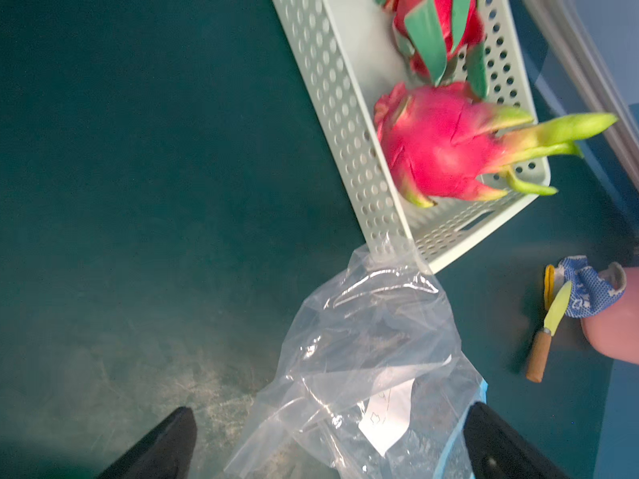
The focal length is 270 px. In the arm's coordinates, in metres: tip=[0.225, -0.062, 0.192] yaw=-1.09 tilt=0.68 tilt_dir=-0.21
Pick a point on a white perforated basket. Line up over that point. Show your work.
White perforated basket: pixel (334, 30)
Spot straight below the gripper: (241, 319)
Gap right in the picture: about 0.053 m
Gap up in the picture: about 0.216 m
Picture right, in the arm's axes = (cos(yaw), sin(yaw)) = (cos(-1.09), sin(-1.09)) = (0.462, -0.887)
Picture up, in the arm's axes = (-sin(yaw), cos(yaw)) = (0.887, 0.462)
Move = gap right * picture right + gap up * picture up = 0.053 * (0.462, -0.887) + 0.216 * (0.887, 0.462) = (0.216, 0.053) m
Goal = tip + move = (0.225, -0.062) + (0.216, 0.053) = (0.441, -0.009) m
Length of the move = sqrt(0.216^2 + 0.053^2) = 0.222 m
Lined up already (within 0.02 m)? 0.222 >= 0.02, so no
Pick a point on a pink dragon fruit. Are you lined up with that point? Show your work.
Pink dragon fruit: pixel (441, 143)
Spot straight below the gripper: (241, 319)
Gap right in the picture: about 0.163 m
Gap up in the picture: about 0.153 m
Picture right, in the arm's axes = (cos(yaw), sin(yaw)) = (cos(-1.09), sin(-1.09)) = (0.462, -0.887)
Picture up, in the arm's axes = (-sin(yaw), cos(yaw)) = (0.887, 0.462)
Move = gap right * picture right + gap up * picture up = 0.163 * (0.462, -0.887) + 0.153 * (0.887, 0.462) = (0.211, -0.074) m
Goal = tip + move = (0.225, -0.062) + (0.211, -0.074) = (0.436, -0.136) m
Length of the move = sqrt(0.211^2 + (-0.074)^2) = 0.224 m
Lined up (within 0.02 m)? 0.224 >= 0.02, so no
